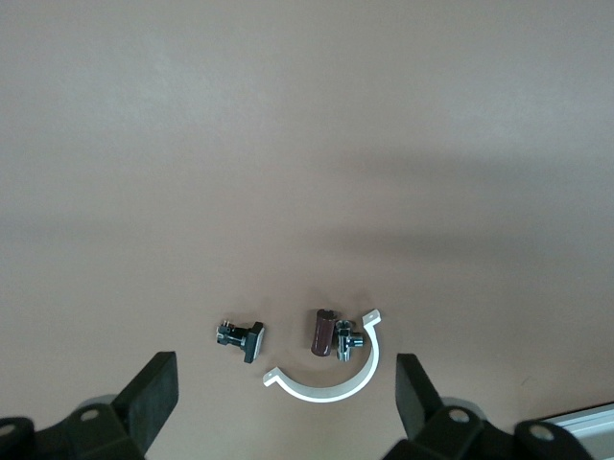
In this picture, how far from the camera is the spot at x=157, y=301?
The z-distance from the camera to the spot at x=157, y=301 is 529 mm.

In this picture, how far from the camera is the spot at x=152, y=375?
The z-distance from the camera to the spot at x=152, y=375 is 129 mm.

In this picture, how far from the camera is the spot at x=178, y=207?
The z-distance from the camera to the spot at x=178, y=207 is 492 mm.

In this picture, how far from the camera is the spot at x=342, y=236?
The z-distance from the camera to the spot at x=342, y=236 is 506 mm.

